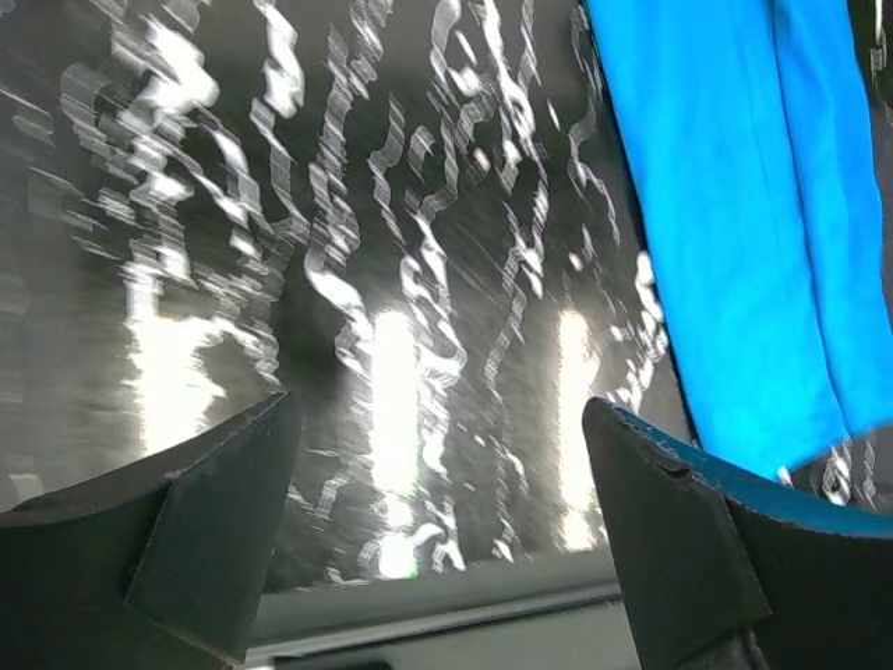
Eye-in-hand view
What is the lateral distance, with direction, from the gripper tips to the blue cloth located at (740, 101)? 0.214 m to the right
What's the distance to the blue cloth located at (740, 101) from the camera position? 0.395 m
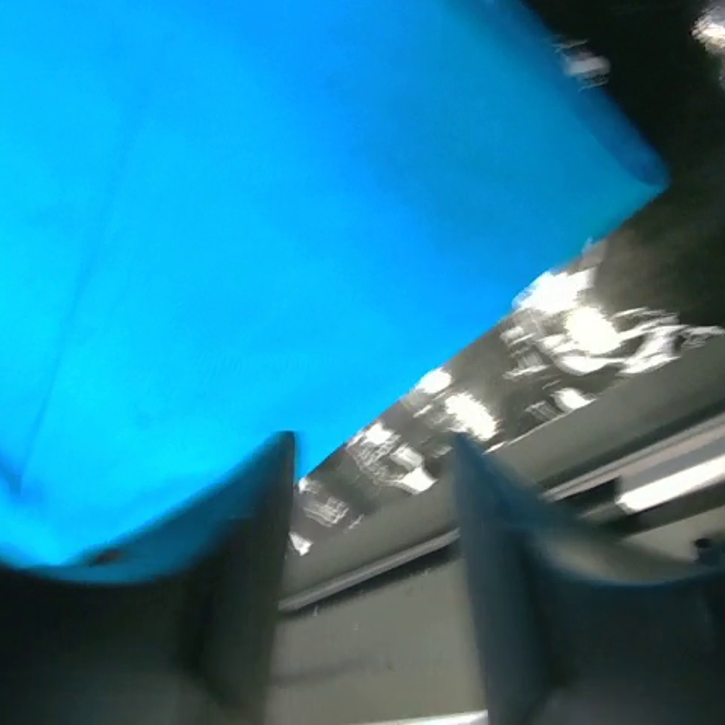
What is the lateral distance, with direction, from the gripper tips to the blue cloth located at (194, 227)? 0.065 m to the left
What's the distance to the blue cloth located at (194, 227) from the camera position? 0.214 m
